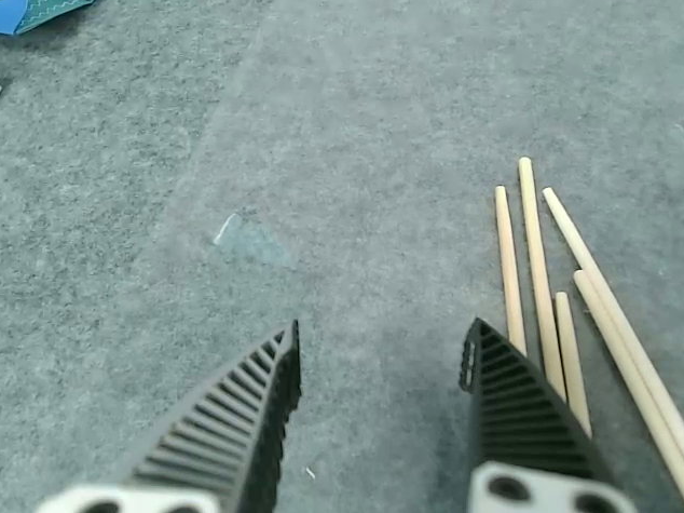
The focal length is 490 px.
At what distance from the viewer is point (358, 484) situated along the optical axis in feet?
0.578

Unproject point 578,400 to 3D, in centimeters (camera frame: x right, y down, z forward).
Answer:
(8.4, 5.1, 17.5)

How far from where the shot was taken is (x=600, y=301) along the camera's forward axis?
0.191 m

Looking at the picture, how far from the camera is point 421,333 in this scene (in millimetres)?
200

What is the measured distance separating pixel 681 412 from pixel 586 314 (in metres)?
0.045

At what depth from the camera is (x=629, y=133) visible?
233 mm

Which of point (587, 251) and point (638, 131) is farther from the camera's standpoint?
point (638, 131)

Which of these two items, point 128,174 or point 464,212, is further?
point 128,174

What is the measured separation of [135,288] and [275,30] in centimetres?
18.5

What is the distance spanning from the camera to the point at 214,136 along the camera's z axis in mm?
272

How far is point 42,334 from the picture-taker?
22.5 centimetres

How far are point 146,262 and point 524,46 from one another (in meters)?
0.231

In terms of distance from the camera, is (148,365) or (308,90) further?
(308,90)

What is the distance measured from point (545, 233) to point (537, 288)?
0.029m

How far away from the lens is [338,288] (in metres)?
0.215

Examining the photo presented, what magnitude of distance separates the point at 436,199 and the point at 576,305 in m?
0.076

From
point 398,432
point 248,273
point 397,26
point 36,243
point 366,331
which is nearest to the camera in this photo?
point 398,432

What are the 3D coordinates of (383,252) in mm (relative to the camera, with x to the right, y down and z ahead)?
(19, -2, 221)

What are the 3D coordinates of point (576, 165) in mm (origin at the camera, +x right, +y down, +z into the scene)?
(109, -42, 229)

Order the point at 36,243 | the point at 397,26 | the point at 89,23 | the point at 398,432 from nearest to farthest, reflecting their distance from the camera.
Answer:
the point at 398,432 < the point at 36,243 < the point at 397,26 < the point at 89,23

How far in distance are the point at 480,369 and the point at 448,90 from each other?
196mm

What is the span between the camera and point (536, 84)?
25.6 cm

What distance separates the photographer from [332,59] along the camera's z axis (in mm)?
288
